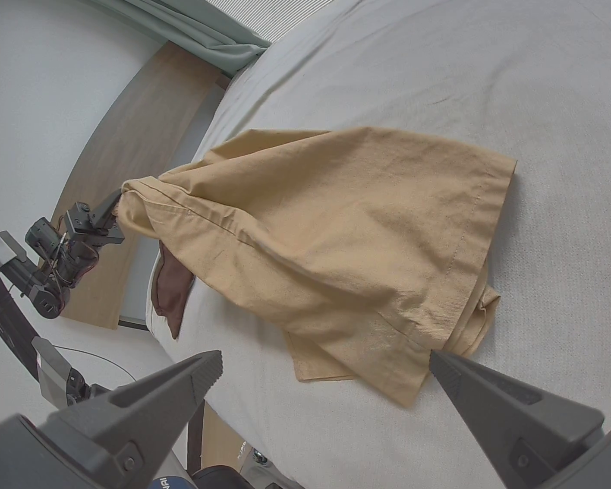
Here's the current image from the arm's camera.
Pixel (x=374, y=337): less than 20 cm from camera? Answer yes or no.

Yes.

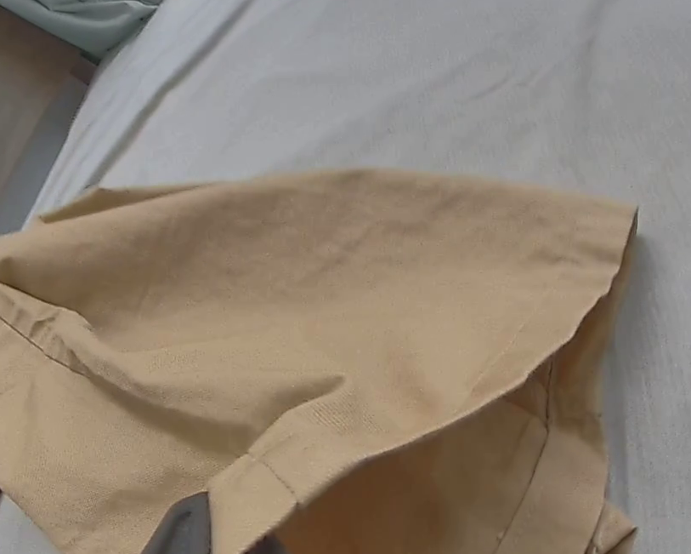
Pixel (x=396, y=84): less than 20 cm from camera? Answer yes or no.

No.

